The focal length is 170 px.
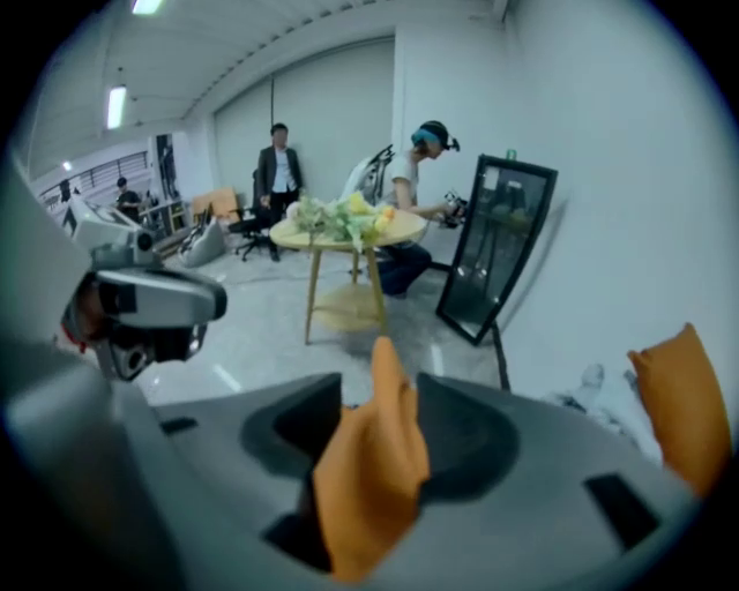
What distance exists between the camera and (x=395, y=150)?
1431mm

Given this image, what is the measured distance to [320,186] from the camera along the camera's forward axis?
1935 mm

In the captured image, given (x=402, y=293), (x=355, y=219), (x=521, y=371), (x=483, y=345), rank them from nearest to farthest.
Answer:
(x=355, y=219) → (x=521, y=371) → (x=483, y=345) → (x=402, y=293)

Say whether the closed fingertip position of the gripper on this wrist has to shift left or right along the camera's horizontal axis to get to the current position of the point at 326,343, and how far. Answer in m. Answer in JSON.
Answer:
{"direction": "left", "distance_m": 0.284}

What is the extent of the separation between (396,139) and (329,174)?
0.89 m

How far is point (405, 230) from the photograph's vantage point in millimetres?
499

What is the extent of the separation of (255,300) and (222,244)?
1.57m

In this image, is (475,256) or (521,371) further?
(475,256)

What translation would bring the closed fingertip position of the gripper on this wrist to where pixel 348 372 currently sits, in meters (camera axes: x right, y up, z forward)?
(-0.131, -0.383, 0.756)

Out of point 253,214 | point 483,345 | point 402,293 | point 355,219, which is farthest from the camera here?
point 253,214

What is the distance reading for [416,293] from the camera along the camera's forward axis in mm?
1455

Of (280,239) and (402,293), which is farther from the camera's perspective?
(402,293)

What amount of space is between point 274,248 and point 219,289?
224.2 cm

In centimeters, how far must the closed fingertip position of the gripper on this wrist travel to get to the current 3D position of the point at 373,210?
38.3

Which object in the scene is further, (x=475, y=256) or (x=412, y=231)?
(x=475, y=256)

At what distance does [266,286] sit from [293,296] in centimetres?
35.3

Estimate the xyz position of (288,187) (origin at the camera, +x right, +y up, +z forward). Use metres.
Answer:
(-1.002, 1.193, 1.734)

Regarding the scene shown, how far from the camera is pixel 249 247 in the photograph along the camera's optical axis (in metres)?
1.99

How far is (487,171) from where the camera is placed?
0.66 m

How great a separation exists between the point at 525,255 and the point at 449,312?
0.62m

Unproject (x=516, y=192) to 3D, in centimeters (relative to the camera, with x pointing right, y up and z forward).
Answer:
(64.6, 44.4, 59.4)

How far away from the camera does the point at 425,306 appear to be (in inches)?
52.11

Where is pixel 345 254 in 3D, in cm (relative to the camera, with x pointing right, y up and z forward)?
(-34.2, 42.8, 205.7)

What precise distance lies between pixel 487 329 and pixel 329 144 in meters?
2.36

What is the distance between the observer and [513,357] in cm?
76.5

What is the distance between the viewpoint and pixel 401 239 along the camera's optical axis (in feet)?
1.51

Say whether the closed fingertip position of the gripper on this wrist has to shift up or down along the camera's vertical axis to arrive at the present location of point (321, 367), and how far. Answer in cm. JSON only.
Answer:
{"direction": "down", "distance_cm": 36.8}
